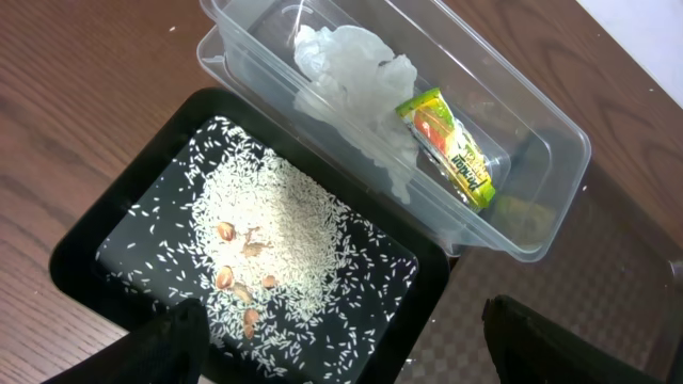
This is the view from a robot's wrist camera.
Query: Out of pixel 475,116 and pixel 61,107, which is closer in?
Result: Pixel 61,107
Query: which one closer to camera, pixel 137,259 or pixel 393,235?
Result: Pixel 137,259
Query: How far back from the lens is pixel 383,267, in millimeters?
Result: 339 millimetres
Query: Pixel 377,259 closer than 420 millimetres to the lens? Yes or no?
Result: Yes
